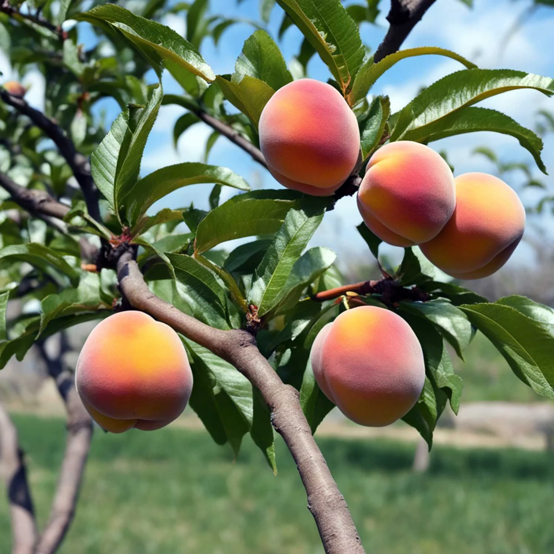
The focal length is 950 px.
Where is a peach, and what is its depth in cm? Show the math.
Position in the image: (133, 373)
Opposite edges: (116, 313), (149, 430)
Size in the image = √((149 − 116)² + (430 − 313)²) = 122 px
Physical size ≈ 7.1 cm
Distance = focal length × physical size ÷ size in the image = 950 × 7.1 ÷ 122 = 55.3 cm
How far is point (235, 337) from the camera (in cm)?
52.6
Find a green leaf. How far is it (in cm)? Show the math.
Position in the image: (478, 125)
Opposite edges: (404, 133), (541, 140)
Size in the image = √((541 − 404)² + (140 − 133)²) = 137 px
Physical size ≈ 8.4 cm
Distance = focal length × physical size ÷ size in the image = 950 × 8.4 ÷ 137 = 58.2 cm
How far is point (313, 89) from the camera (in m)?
0.56
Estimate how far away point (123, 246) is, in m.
0.64
